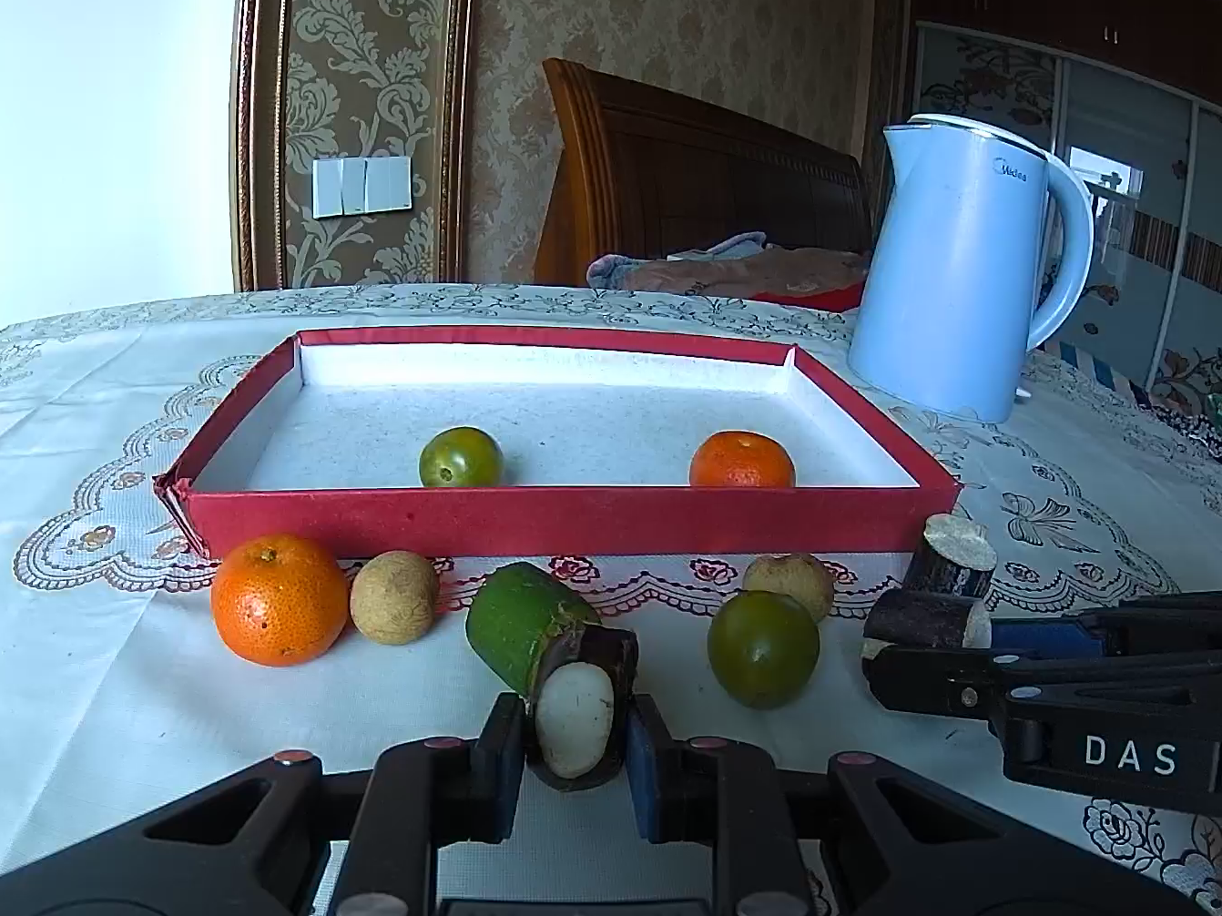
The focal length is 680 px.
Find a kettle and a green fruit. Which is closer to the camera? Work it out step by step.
Kettle: pixel (947, 325), depth ≈ 43.5 cm
Green fruit: pixel (462, 456), depth ≈ 26.0 cm
Compare the depths: 26.0 < 43.5
Closer: green fruit
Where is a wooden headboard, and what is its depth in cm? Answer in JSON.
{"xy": [659, 173], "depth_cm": 131.3}
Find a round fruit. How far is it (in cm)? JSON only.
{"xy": [280, 592], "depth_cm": 18.1}
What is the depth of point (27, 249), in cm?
60.9
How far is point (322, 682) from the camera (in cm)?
19.0
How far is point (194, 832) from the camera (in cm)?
7.4
